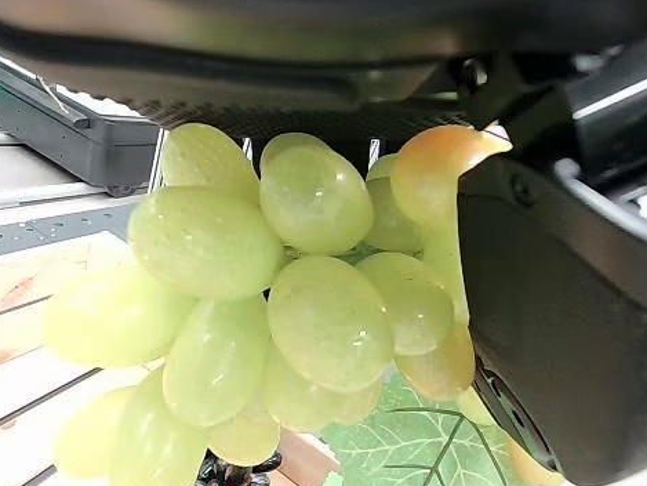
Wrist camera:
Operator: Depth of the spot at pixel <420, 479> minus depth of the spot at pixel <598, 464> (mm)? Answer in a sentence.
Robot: Measured from the camera, the spot at pixel <420, 479> sits behind the spot at pixel <598, 464> by 45 millimetres.
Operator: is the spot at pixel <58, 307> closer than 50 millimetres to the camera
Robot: nope
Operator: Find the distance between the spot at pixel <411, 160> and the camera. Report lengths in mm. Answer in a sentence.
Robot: The distance between the lens and the spot at pixel <411, 160> is 88 millimetres.
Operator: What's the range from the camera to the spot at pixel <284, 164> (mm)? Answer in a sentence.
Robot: Judging by eye, the spot at pixel <284, 164> is 80 millimetres from the camera.
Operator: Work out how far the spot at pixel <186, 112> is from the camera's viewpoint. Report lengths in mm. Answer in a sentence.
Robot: The depth of the spot at pixel <186, 112> is 79 millimetres.
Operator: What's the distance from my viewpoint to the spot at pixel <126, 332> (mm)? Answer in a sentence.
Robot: The estimated depth of the spot at pixel <126, 332> from the camera is 80 millimetres.
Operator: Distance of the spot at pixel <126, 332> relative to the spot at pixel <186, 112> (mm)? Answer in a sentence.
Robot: The distance separating the spot at pixel <186, 112> and the spot at pixel <126, 332> is roughly 44 millimetres.
